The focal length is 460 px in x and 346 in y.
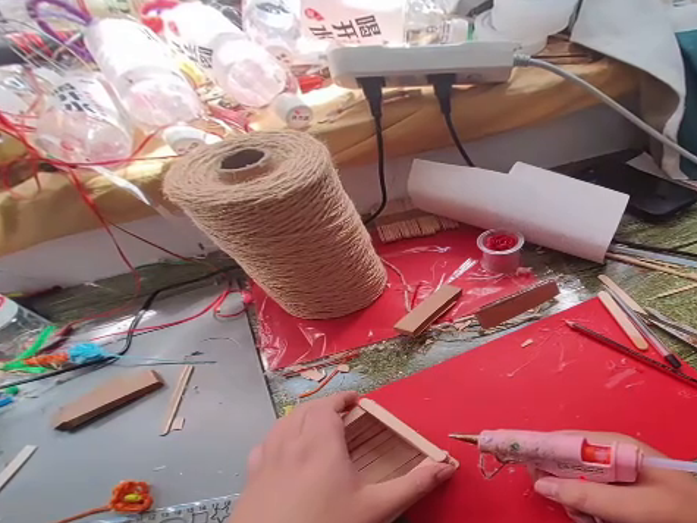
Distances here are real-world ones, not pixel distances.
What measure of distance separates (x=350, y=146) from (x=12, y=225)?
0.322 meters

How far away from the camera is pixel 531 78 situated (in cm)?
49.3

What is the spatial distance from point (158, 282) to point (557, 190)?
477mm

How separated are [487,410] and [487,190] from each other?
0.292m

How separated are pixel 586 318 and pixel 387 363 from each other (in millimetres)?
205

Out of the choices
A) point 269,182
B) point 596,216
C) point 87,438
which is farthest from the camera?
point 87,438

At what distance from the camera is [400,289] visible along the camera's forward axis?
20.20 inches

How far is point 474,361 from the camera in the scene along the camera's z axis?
1.345 feet

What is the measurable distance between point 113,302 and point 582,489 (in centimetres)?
57.8

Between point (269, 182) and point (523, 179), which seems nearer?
point (269, 182)

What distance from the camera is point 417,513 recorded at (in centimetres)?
31.8

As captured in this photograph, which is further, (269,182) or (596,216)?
(596,216)

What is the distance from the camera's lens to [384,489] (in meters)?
0.267

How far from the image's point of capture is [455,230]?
22.05 inches

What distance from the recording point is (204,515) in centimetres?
37.1

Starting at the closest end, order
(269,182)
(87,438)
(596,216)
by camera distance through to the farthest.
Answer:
(269,182), (596,216), (87,438)

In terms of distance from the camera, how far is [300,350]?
0.482 m

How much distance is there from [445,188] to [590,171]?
0.731ft

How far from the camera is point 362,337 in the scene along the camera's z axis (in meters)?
0.470

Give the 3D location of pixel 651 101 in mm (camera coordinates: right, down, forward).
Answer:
(329, -236, 499)

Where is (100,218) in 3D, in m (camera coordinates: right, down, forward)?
(-0.223, -0.045, 0.540)

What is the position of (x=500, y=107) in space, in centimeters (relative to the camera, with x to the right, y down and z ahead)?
(15.3, -20.2, 49.1)

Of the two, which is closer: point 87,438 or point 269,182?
point 269,182
